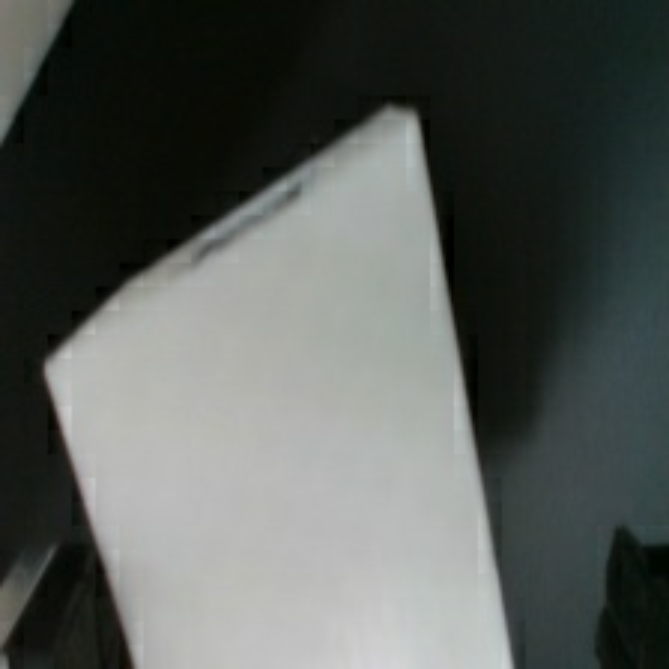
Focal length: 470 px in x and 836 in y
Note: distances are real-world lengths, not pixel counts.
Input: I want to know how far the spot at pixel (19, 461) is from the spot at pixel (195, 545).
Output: 53 mm
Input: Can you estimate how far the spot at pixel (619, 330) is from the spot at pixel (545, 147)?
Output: 28 mm
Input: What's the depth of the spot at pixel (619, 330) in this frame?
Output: 101 mm
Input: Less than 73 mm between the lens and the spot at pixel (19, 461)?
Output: No
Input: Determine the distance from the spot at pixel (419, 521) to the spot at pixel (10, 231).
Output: 87 mm
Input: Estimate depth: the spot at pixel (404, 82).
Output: 93 mm
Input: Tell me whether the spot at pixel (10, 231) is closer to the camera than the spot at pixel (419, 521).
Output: No
